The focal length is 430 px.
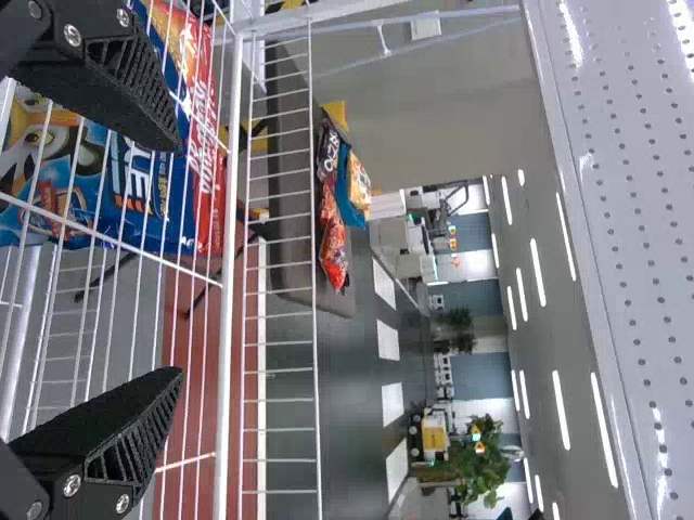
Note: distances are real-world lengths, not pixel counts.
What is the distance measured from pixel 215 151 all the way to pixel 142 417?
44.6cm

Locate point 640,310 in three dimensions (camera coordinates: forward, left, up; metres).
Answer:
(0.324, -0.221, -0.041)

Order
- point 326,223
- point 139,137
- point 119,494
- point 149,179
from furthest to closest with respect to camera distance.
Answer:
1. point 326,223
2. point 149,179
3. point 139,137
4. point 119,494

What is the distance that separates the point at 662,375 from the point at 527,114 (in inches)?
66.27

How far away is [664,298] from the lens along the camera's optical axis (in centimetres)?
32.3

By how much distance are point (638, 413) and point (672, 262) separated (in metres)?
0.118

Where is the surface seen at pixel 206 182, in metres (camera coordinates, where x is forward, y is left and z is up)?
(0.510, 0.173, 0.090)

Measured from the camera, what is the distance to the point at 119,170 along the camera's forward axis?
41.9cm

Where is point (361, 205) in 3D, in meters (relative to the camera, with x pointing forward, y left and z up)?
(1.589, -0.036, 0.194)

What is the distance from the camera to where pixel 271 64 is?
121.9 cm

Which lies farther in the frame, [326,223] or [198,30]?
[326,223]

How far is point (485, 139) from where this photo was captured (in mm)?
1929

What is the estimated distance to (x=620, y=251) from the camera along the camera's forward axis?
1.105ft

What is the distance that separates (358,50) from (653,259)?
1646mm

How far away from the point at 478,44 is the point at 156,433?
1816 millimetres

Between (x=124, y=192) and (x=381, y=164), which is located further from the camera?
(x=381, y=164)

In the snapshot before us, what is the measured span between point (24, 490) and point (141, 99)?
11.2cm

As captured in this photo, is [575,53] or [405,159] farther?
[405,159]

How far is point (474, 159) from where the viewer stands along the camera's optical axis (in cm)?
210.6

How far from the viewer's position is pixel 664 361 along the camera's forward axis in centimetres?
31.3

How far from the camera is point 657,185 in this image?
1.124 ft

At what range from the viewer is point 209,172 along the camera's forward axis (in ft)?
1.686

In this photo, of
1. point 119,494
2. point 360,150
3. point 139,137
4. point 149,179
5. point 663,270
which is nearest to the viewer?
point 119,494
